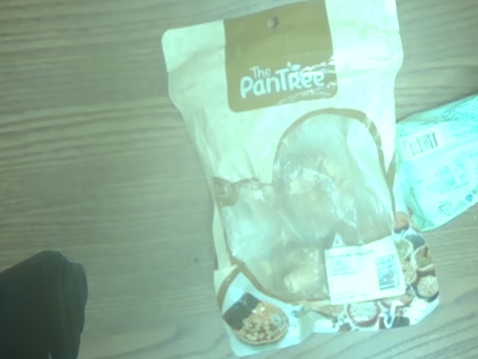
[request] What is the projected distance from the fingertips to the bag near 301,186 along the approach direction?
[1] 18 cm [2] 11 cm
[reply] 1
